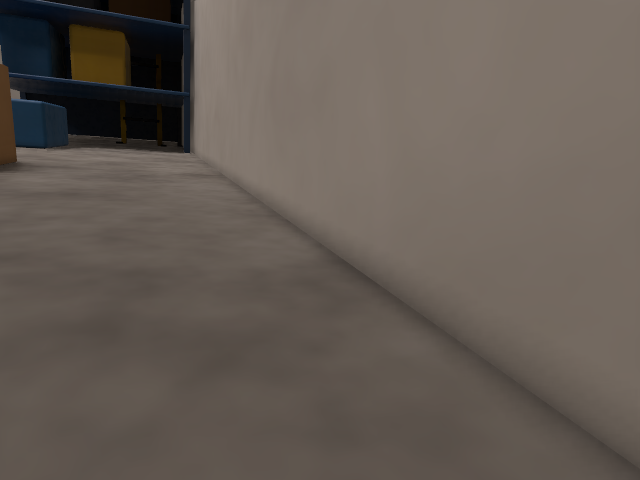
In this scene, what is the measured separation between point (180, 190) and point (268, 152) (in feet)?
1.06

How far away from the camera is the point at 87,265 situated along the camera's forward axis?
0.47 m

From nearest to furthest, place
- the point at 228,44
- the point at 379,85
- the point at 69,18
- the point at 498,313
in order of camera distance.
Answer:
the point at 498,313
the point at 379,85
the point at 228,44
the point at 69,18

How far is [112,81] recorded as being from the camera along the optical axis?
3.35 metres

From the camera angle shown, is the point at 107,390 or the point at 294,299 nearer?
the point at 107,390

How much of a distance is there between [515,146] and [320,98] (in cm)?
42.0

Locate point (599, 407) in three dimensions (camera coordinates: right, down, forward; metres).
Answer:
(0.166, 0.099, 0.239)

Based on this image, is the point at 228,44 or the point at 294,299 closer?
the point at 294,299

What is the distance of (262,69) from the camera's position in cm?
103.0

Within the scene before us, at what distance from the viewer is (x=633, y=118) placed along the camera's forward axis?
0.22 m

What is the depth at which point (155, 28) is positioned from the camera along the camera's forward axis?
3.21 metres

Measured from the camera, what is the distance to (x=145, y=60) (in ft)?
15.00

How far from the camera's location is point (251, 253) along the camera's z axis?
573 mm

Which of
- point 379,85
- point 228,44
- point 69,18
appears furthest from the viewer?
point 69,18

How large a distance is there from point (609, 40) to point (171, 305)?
383mm

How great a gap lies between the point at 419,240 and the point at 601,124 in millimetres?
194

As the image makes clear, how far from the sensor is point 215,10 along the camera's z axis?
1.91m

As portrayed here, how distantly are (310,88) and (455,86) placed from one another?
15.44 inches

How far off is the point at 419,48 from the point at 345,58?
185mm

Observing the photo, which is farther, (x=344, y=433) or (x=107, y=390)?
(x=107, y=390)

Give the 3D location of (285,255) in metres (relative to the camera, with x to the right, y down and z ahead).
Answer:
(-0.049, 0.022, 0.576)

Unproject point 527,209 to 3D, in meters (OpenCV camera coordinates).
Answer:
(0.146, -0.022, 0.285)

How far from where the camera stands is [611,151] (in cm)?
23.1
